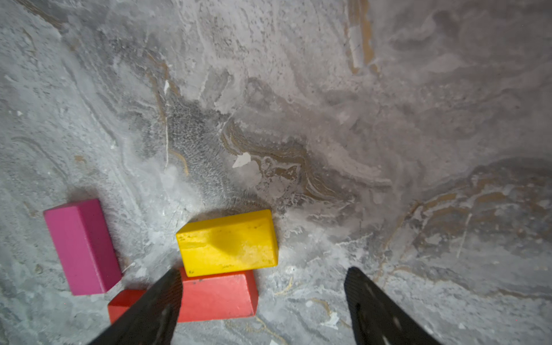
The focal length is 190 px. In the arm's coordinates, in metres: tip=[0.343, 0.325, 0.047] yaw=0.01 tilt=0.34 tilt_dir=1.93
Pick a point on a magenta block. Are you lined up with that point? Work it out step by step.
Magenta block: pixel (75, 222)
Going straight down, the gripper lands at: (270, 260)
Gap right in the picture ≈ -0.125 m
Gap up in the picture ≈ 0.015 m
Picture right, in the arm's axes = (cos(yaw), sin(yaw)) = (cos(0.01), sin(0.01)) = (1.000, 0.010)
Picture up, in the arm's axes = (-sin(yaw), cos(yaw)) = (-0.010, 1.000)
Move = gap right × picture right + gap up × picture up = -0.125 × (1.000, 0.010) + 0.015 × (-0.010, 1.000) = (-0.125, 0.014) m
New position = tip + move = (0.343, 0.325) + (-0.125, 0.014) = (0.218, 0.339) m
Length of the move = √((-0.125)² + 0.014²) = 0.126 m
Lined up (within 0.02 m)? 0.126 ≥ 0.02, so no
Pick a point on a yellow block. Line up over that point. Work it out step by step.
Yellow block: pixel (231, 243)
Going straight down, the gripper lands at: (270, 260)
Gap right in the picture ≈ -0.023 m
Gap up in the picture ≈ 0.008 m
Picture right, in the arm's axes = (cos(yaw), sin(yaw)) = (cos(0.01), sin(0.01)) = (1.000, 0.010)
Picture up, in the arm's axes = (-sin(yaw), cos(yaw)) = (-0.010, 1.000)
Move = gap right × picture right + gap up × picture up = -0.023 × (1.000, 0.010) + 0.008 × (-0.010, 1.000) = (-0.023, 0.008) m
New position = tip + move = (0.343, 0.325) + (-0.023, 0.008) = (0.320, 0.333) m
Length of the move = √((-0.023)² + 0.008²) = 0.024 m
Lined up before the move (within 0.02 m)? 0.024 ≥ 0.02, so no
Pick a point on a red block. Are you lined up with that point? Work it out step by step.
Red block: pixel (127, 297)
Going straight down, the gripper lands at: (270, 260)
Gap right in the picture ≈ -0.103 m
Gap up in the picture ≈ -0.041 m
Picture right, in the arm's axes = (cos(yaw), sin(yaw)) = (cos(0.01), sin(0.01)) = (1.000, 0.010)
Picture up, in the arm's axes = (-sin(yaw), cos(yaw)) = (-0.010, 1.000)
Move = gap right × picture right + gap up × picture up = -0.103 × (1.000, 0.010) + (-0.041) × (-0.010, 1.000) = (-0.103, -0.042) m
New position = tip + move = (0.343, 0.325) + (-0.103, -0.042) = (0.240, 0.283) m
Length of the move = √((-0.103)² + (-0.042)²) = 0.111 m
Lined up (within 0.02 m)? 0.111 ≥ 0.02, so no
